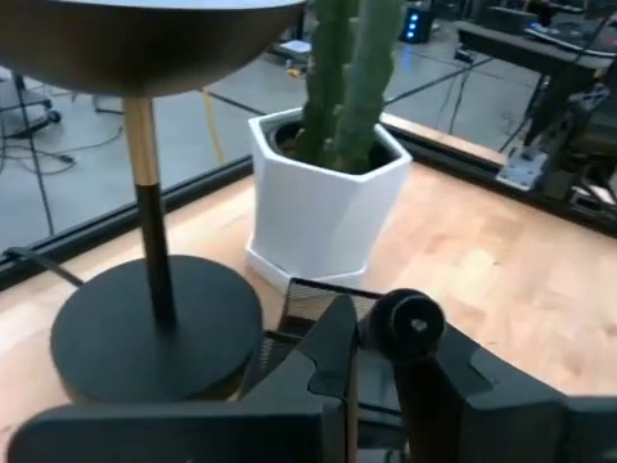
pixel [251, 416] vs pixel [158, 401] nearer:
pixel [251, 416]
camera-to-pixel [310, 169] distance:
31.3 centimetres
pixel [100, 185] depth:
209.3 centimetres
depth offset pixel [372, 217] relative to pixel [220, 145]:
-226.9 centimetres
